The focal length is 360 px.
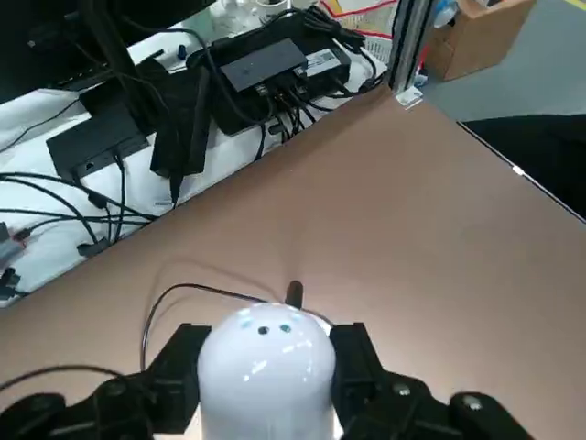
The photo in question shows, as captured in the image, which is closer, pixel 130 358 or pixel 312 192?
pixel 130 358

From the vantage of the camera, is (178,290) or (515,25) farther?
(515,25)

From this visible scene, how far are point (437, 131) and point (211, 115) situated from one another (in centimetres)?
39.5

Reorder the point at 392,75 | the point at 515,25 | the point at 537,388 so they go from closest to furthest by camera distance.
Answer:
the point at 537,388 → the point at 392,75 → the point at 515,25

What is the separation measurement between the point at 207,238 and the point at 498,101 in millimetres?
1728

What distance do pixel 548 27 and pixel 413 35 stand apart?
6.502 feet

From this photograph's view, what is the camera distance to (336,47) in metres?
0.665

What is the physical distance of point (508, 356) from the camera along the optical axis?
1.437ft

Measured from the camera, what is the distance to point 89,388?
438mm

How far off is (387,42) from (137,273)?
1527mm

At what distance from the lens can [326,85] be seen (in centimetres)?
64.4

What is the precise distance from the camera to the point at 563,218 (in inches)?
20.62

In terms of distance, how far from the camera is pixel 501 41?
168.1 centimetres

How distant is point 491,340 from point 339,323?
19.4 cm

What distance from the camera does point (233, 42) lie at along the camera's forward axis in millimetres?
644

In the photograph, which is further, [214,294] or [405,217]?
[405,217]

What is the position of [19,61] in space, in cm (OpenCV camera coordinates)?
(-42.2, -24.8, 53.8)

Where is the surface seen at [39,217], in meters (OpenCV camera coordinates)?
(-0.408, -0.010, 0.559)

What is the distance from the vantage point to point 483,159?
1.904ft

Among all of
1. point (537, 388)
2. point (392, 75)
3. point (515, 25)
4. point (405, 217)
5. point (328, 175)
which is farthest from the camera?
point (515, 25)

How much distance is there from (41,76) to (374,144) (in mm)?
562

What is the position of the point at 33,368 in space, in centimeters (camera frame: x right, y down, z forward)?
(-33.7, 18.5, 45.2)

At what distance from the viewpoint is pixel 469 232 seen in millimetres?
519
